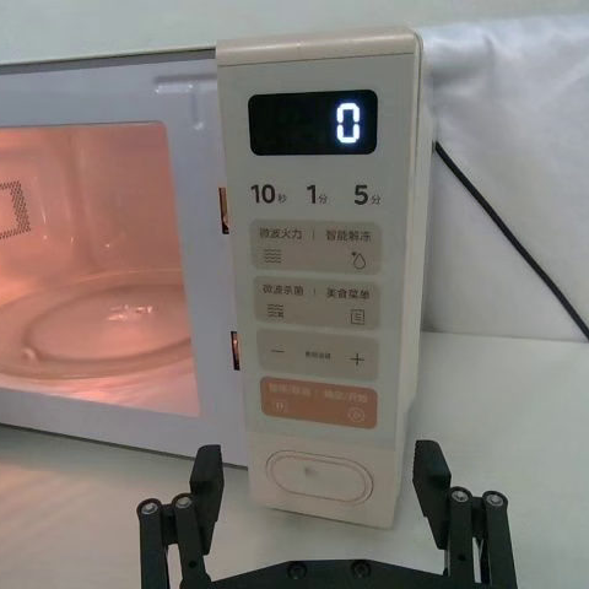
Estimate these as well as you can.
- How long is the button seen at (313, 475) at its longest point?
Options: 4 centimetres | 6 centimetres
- 6 centimetres
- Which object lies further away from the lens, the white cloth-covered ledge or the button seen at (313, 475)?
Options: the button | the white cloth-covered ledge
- the white cloth-covered ledge
